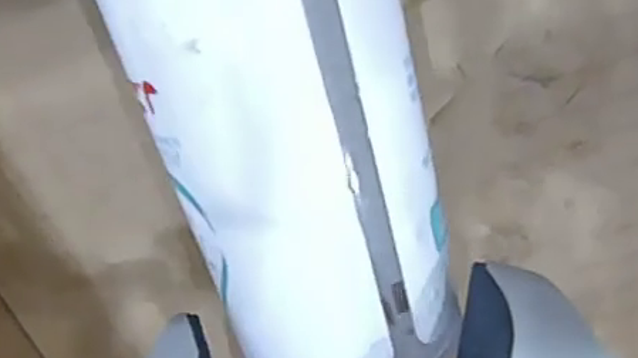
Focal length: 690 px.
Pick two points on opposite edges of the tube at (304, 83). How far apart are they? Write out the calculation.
True size: about 3.4 cm
Edge pixels: (153, 140), (410, 44)
Size in pixels = sqrt((410 - 153)^2 + (140 - 44)^2) = 274 px
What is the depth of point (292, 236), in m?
0.09
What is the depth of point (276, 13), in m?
0.07
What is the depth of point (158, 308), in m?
0.15
